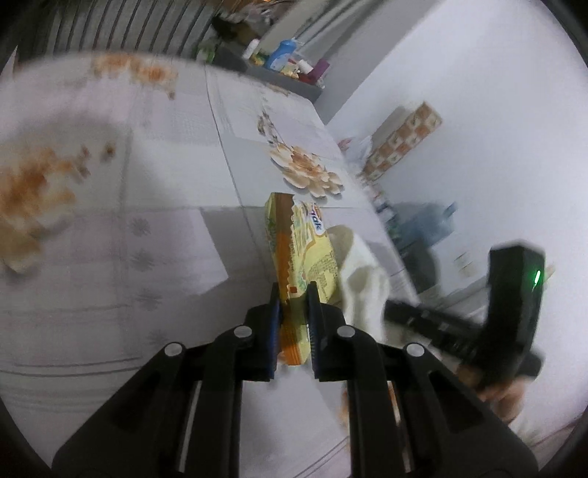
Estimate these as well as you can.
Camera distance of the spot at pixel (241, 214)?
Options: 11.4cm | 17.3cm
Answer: 17.3cm
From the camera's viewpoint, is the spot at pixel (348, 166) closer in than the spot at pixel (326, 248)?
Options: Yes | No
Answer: No
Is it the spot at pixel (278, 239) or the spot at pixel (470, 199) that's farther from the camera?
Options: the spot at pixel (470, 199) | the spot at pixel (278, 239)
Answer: the spot at pixel (470, 199)
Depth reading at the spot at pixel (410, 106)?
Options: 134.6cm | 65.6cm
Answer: 134.6cm
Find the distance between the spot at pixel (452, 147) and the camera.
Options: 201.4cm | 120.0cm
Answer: 120.0cm
